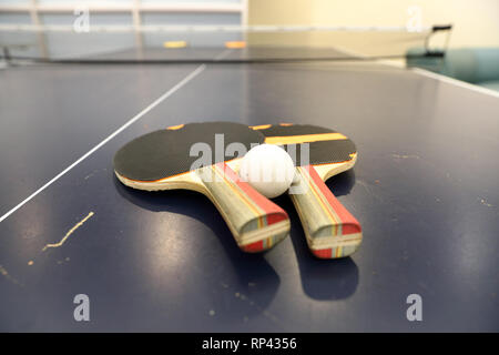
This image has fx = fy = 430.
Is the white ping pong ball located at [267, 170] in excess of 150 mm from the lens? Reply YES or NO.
YES.
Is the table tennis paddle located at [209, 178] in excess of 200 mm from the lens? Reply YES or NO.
YES.
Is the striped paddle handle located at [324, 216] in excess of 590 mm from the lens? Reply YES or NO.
NO.
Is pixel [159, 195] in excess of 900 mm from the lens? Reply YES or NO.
NO.
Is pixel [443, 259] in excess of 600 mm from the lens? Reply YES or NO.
NO.
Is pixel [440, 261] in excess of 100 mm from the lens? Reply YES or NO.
YES.
